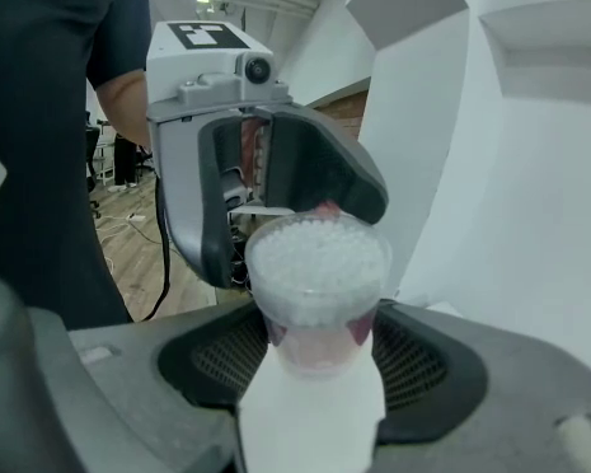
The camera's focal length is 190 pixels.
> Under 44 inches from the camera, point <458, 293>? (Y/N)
Y
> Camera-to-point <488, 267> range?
Roughly 14.2 inches from the viewpoint.
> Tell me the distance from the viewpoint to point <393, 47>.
Somewhere near 15.7 inches.
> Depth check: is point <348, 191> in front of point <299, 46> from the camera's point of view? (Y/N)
Y
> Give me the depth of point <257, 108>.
4.5 inches.
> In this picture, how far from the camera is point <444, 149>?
Close to 12.1 inches.
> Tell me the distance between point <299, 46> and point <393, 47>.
My estimate is 105.1 inches.
